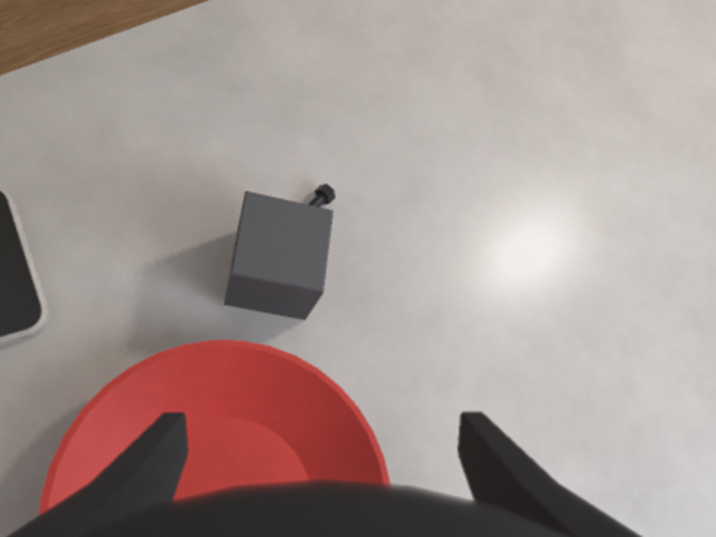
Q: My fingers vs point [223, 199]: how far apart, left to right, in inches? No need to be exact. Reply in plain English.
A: Close to 2 in left.
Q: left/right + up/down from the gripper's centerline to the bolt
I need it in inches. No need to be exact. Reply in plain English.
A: 0 in right and 2 in up.
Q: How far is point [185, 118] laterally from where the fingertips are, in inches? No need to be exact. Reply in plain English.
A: For point [185, 118]: 3 in left.
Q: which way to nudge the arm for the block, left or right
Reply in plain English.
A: Left, as far as I can tell.
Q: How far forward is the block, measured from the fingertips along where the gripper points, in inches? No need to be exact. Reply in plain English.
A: Roughly 5 in.
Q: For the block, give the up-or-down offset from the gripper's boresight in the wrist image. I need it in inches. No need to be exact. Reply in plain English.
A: The block is 1 in up.
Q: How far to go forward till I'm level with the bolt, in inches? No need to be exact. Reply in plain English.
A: The bolt is 7 in ahead.
